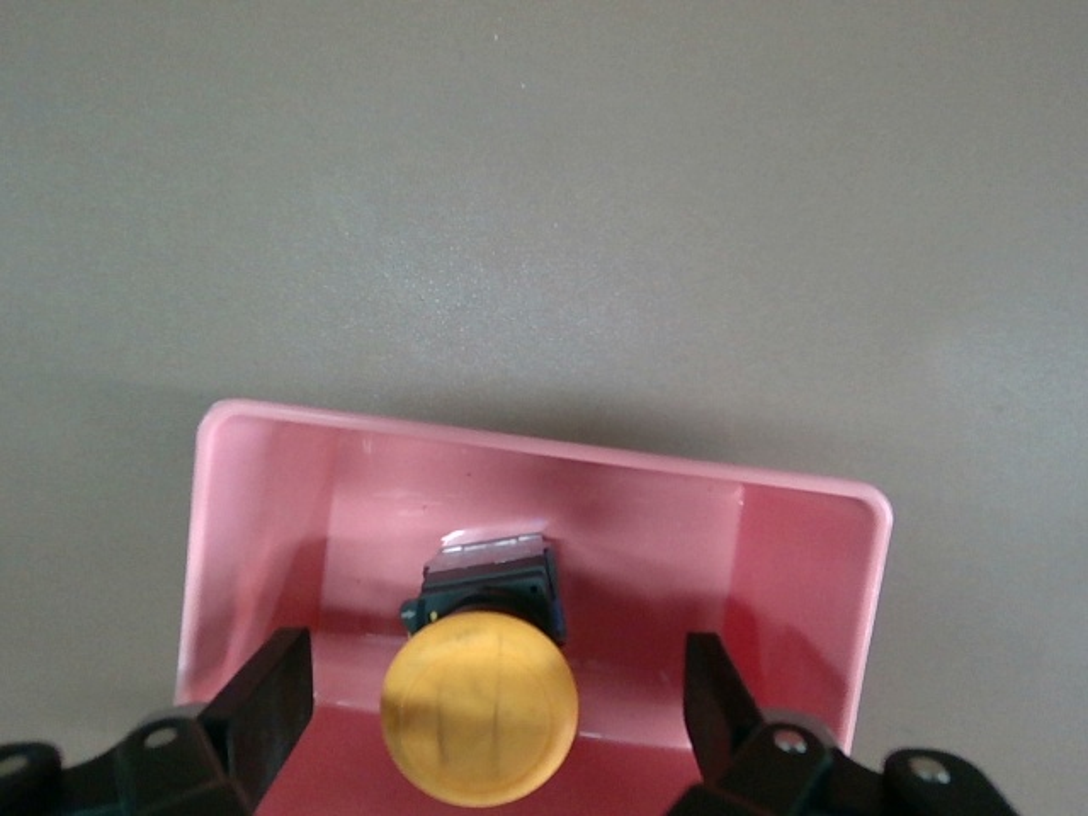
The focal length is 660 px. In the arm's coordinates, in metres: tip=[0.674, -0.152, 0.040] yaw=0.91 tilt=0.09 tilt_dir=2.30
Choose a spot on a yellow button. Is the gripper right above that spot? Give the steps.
Yellow button: pixel (478, 704)
Where the gripper would land: (505, 650)
Offset right in the picture ≈ -0.004 m
Offset up in the picture ≈ 0.005 m, after correcting for the viewing angle (in raw pixels, the point is below the landing spot)
Picture right, in the arm's axes = (cos(yaw), sin(yaw)) = (cos(0.91), sin(0.91)) = (0.614, 0.790)
Picture up, in the arm's axes = (-sin(yaw), cos(yaw)) = (-0.790, 0.614)
Move = offset right * picture right + offset up * picture up = -0.004 * (0.614, 0.790) + 0.005 * (-0.790, 0.614) = (-0.006, 0.000) m
New position = tip + move = (0.674, -0.152) + (-0.006, 0.000) = (0.668, -0.152) m
Distance to move = sqrt((-0.006)^2 + 0.000^2) = 0.006 m
Lined up (within 0.02 m)? 0.006 < 0.02, so yes
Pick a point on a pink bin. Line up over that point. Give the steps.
Pink bin: pixel (638, 553)
Where the gripper would land: (505, 650)
Offset right in the picture ≈ 0.040 m
Offset up in the picture ≈ 0.013 m
Picture right, in the arm's axes = (cos(yaw), sin(yaw)) = (cos(0.91), sin(0.91)) = (0.614, 0.790)
Picture up, in the arm's axes = (-sin(yaw), cos(yaw)) = (-0.790, 0.614)
Move = offset right * picture right + offset up * picture up = 0.040 * (0.614, 0.790) + 0.013 * (-0.790, 0.614) = (0.014, 0.040) m
New position = tip + move = (0.674, -0.152) + (0.014, 0.040) = (0.688, -0.112) m
Distance to move = sqrt(0.014^2 + 0.040^2) = 0.042 m
Lined up already (within 0.02 m)? 0.042 >= 0.02, so no
